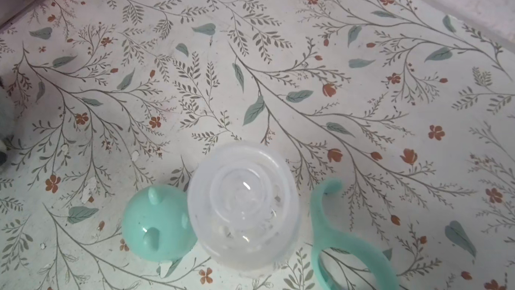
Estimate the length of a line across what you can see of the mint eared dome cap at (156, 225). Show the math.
True size ~ 6.3 cm
Edges: (147, 187), (166, 262)
Apparent size = sqrt((166 - 147)**2 + (262 - 187)**2) = 77 px
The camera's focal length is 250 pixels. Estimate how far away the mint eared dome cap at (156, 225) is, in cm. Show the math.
Depth = focal length * true size / apparent size = 250 * 6.3 / 77 = 20.5 cm
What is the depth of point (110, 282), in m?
0.240
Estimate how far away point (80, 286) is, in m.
0.241
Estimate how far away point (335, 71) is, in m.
0.293
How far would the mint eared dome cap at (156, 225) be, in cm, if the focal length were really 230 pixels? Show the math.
Depth = focal length * true size / apparent size = 230 * 6.3 / 77 = 18.8 cm
